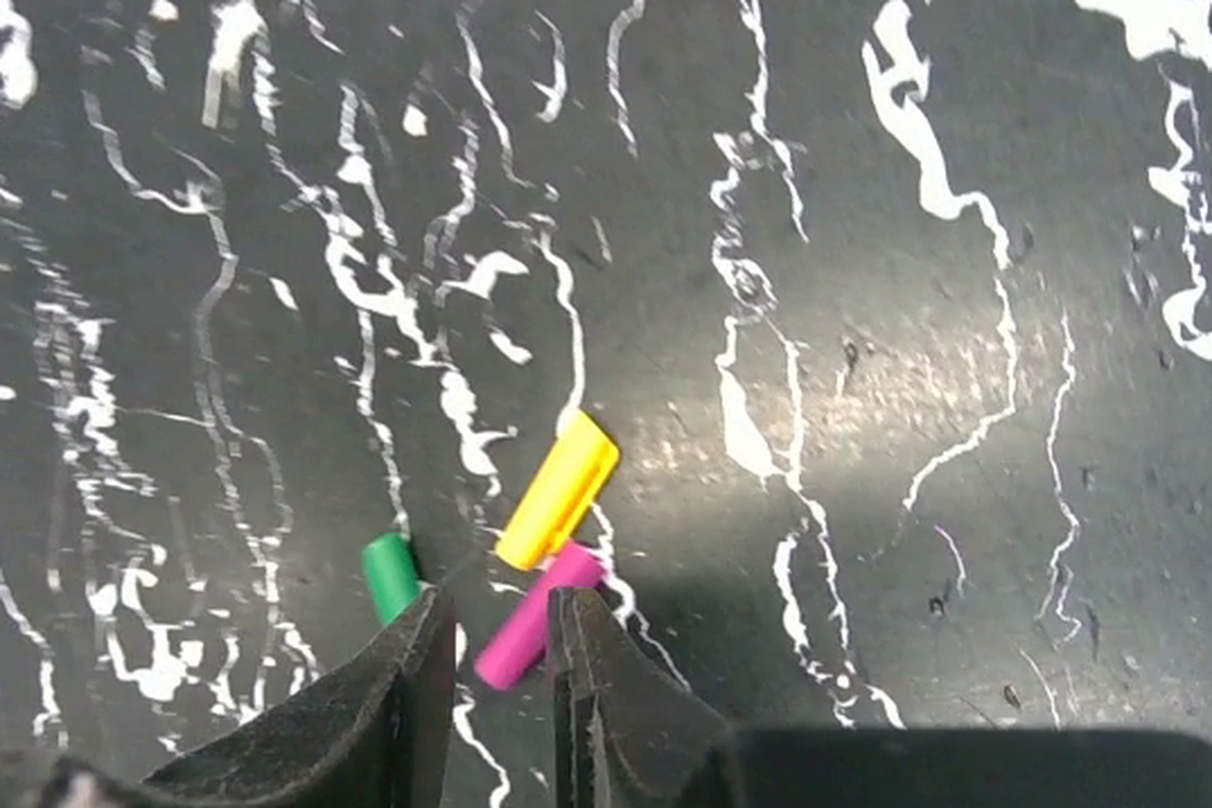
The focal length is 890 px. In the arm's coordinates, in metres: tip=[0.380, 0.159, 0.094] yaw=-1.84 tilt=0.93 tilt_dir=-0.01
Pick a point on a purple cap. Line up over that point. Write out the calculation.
Purple cap: pixel (517, 644)
Where the gripper would land: (606, 572)
Error right in the picture ≈ -0.020 m
Error up in the picture ≈ -0.017 m
Picture right, in the arm's axes = (cos(yaw), sin(yaw)) = (cos(-1.84), sin(-1.84)) = (-0.266, -0.964)
Picture up, in the arm's axes = (-sin(yaw), cos(yaw)) = (0.964, -0.266)
Move = error right * picture right + error up * picture up = -0.020 * (-0.266, -0.964) + (-0.017) * (0.964, -0.266) = (-0.011, 0.024) m
New position = tip + move = (0.380, 0.159) + (-0.011, 0.024) = (0.369, 0.183) m
Distance to move = sqrt((-0.011)^2 + 0.024^2) = 0.026 m
Lined up before the move (within 0.02 m)? 0.026 >= 0.02, so no
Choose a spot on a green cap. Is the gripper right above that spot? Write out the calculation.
Green cap: pixel (389, 565)
Where the gripper would land: (606, 572)
Error right in the picture ≈ -0.055 m
Error up in the picture ≈ 0.001 m
Picture right, in the arm's axes = (cos(yaw), sin(yaw)) = (cos(-1.84), sin(-1.84)) = (-0.266, -0.964)
Picture up, in the arm's axes = (-sin(yaw), cos(yaw)) = (0.964, -0.266)
Move = error right * picture right + error up * picture up = -0.055 * (-0.266, -0.964) + 0.001 * (0.964, -0.266) = (0.016, 0.053) m
New position = tip + move = (0.380, 0.159) + (0.016, 0.053) = (0.396, 0.212) m
Distance to move = sqrt(0.016^2 + 0.053^2) = 0.055 m
Lined up (within 0.02 m)? 0.055 >= 0.02, so no
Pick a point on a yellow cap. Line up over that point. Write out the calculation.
Yellow cap: pixel (583, 457)
Where the gripper would land: (606, 572)
Error right in the picture ≈ -0.004 m
Error up in the picture ≈ 0.029 m
Picture right, in the arm's axes = (cos(yaw), sin(yaw)) = (cos(-1.84), sin(-1.84)) = (-0.266, -0.964)
Picture up, in the arm's axes = (-sin(yaw), cos(yaw)) = (0.964, -0.266)
Move = error right * picture right + error up * picture up = -0.004 * (-0.266, -0.964) + 0.029 * (0.964, -0.266) = (0.029, -0.004) m
New position = tip + move = (0.380, 0.159) + (0.029, -0.004) = (0.409, 0.155) m
Distance to move = sqrt(0.029^2 + (-0.004)^2) = 0.029 m
Lined up before the move (within 0.02 m)? 0.029 >= 0.02, so no
